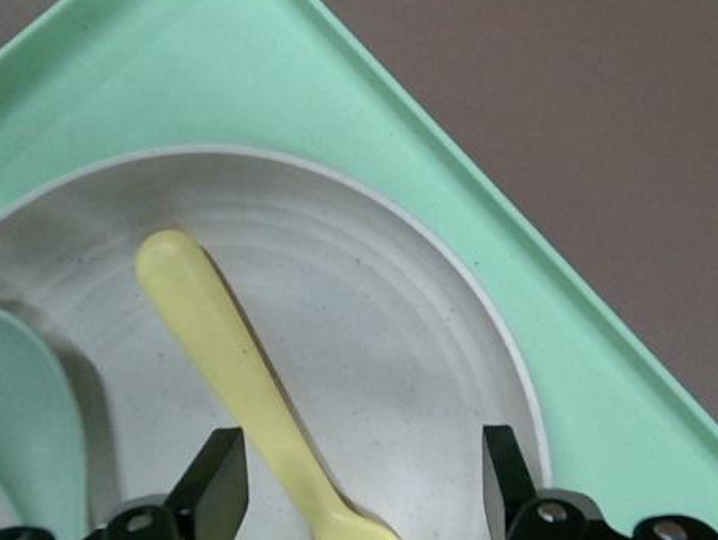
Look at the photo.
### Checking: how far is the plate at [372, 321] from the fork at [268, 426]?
4.6 cm

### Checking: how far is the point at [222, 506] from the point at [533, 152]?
14.6 cm

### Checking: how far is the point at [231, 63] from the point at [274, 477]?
14.1 cm

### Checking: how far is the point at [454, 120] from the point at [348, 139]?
3.8 cm

